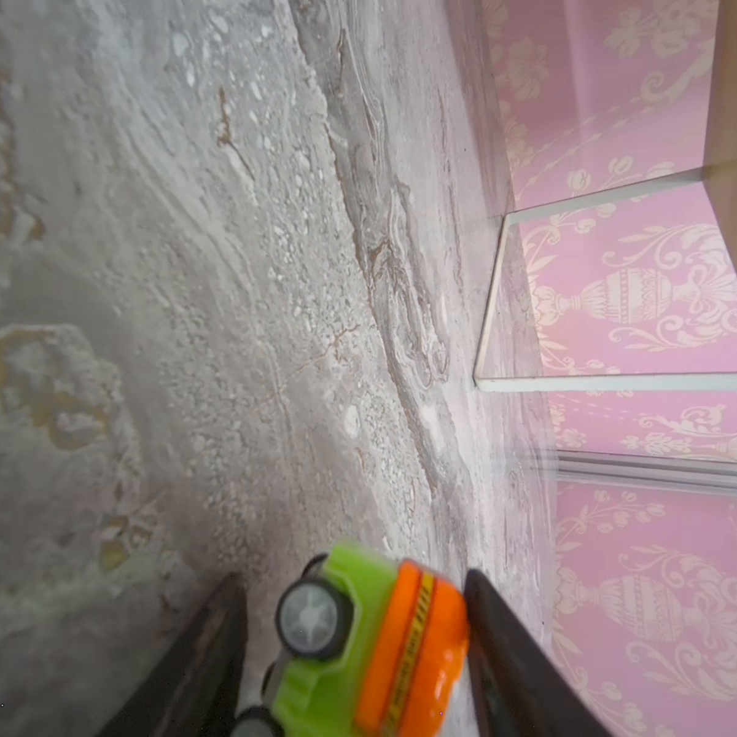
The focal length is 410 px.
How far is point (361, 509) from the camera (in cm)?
15.1
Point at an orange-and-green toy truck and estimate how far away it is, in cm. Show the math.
Pixel: (370, 620)
Edge pixels: (277, 632), (450, 695)
Span in the image = sqrt((450 - 277)^2 + (695 - 632)^2) = 184 px
Physical span: about 3.3 cm
Distance = focal length * physical span / span in the image = 410 * 3.3 / 184 = 7.4 cm
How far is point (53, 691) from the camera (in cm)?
6.7
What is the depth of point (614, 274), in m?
0.516
